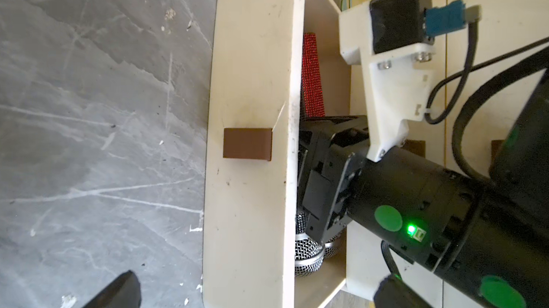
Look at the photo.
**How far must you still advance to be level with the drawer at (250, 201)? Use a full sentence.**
Looking down the gripper's axis, the fingertips are behind the drawer at (250, 201) by 0.073 metres.

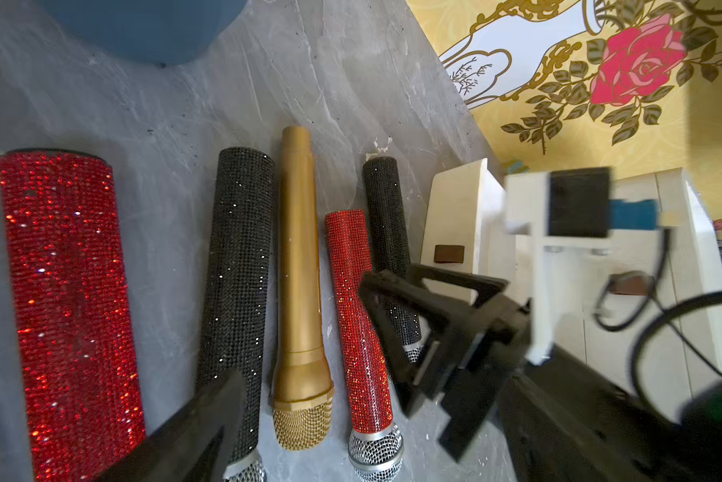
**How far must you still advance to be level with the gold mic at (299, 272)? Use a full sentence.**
Looking down the gripper's axis, the fingertips are behind the gold mic at (299, 272) by 0.117 metres.

